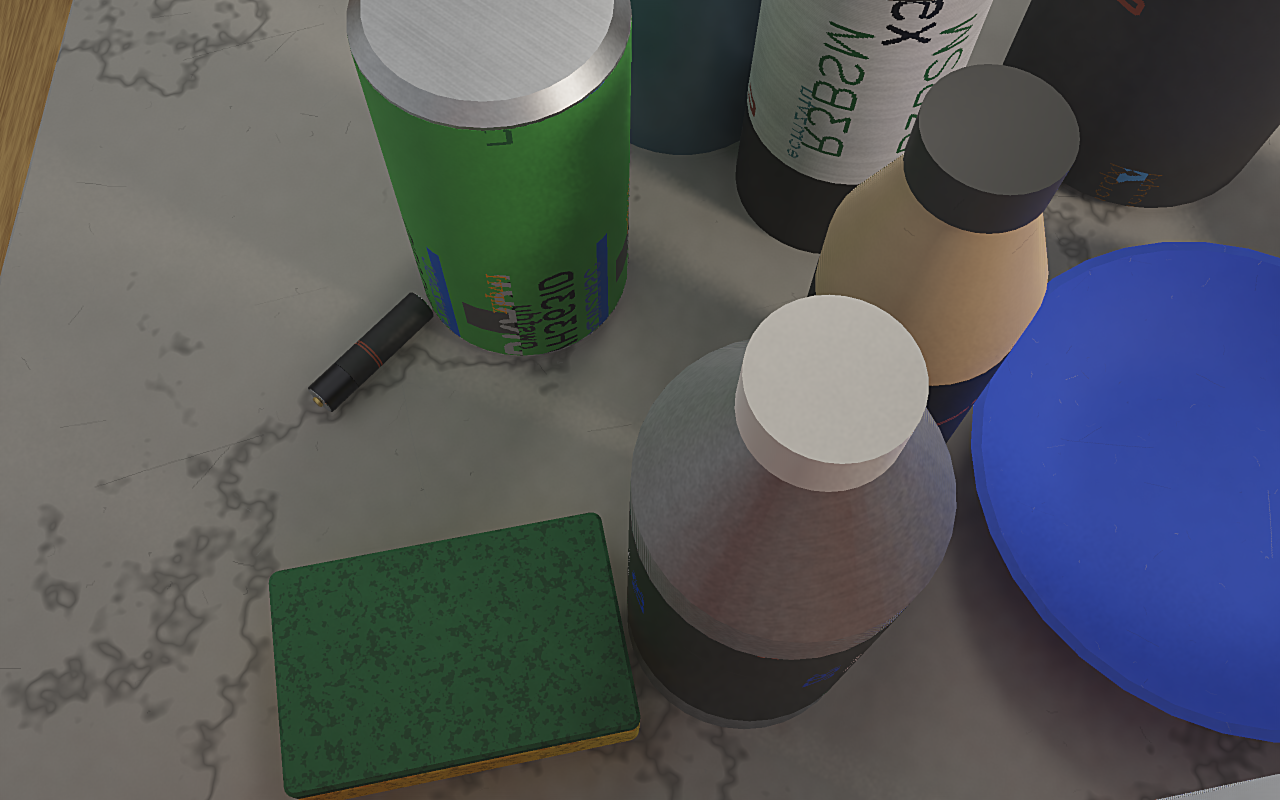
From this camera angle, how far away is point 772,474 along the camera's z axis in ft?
0.643

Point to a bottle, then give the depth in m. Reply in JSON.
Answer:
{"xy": [958, 227], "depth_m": 0.220}

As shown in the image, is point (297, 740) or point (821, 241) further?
point (821, 241)

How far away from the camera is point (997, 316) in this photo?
0.791ft

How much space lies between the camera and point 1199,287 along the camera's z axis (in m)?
0.355

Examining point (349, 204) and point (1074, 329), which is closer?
point (1074, 329)

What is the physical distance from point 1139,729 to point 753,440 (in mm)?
196

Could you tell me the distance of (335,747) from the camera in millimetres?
288

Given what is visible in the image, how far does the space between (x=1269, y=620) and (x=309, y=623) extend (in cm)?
26.7

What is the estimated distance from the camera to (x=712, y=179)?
1.280ft

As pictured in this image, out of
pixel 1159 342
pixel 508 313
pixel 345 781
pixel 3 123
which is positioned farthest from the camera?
pixel 3 123

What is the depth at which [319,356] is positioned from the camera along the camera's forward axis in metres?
0.361

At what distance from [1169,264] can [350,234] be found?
259 mm

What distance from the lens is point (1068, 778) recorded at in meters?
0.313

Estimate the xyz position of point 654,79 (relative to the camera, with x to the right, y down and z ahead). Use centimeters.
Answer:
(0.5, -10.1, 36.1)

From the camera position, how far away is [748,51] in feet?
1.163

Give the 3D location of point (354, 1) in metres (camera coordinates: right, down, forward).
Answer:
(-0.066, -0.092, 0.264)

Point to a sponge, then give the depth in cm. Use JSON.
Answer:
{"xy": [449, 659], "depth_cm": 29.7}

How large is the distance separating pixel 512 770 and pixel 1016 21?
0.314 meters
